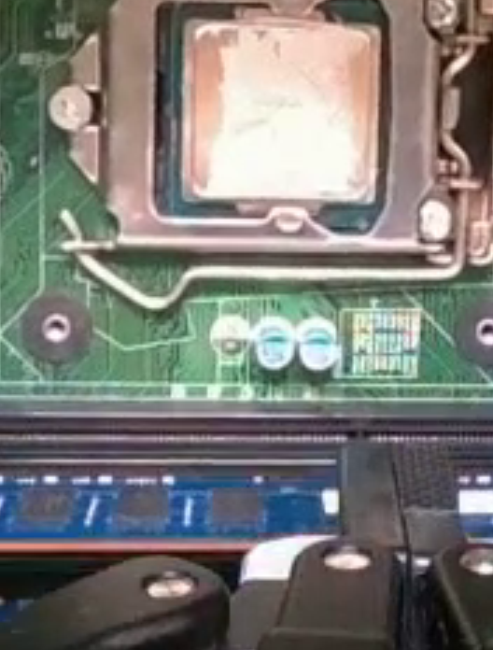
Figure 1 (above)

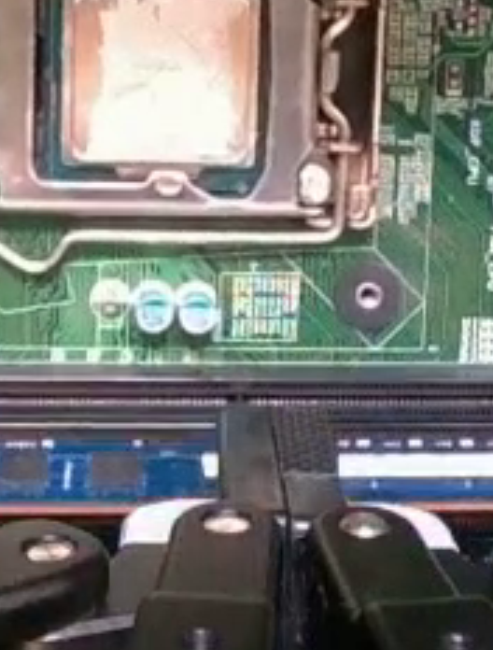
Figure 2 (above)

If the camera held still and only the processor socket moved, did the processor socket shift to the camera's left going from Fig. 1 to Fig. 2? yes
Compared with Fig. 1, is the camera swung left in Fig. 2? no
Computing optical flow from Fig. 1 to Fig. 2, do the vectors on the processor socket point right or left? left
